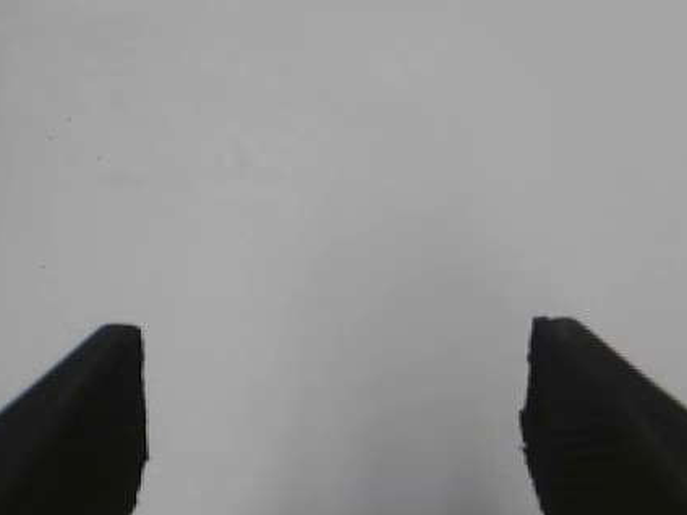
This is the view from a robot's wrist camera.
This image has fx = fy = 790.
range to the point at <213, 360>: 15 inches.
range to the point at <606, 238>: 17 inches.
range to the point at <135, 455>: 5 inches.
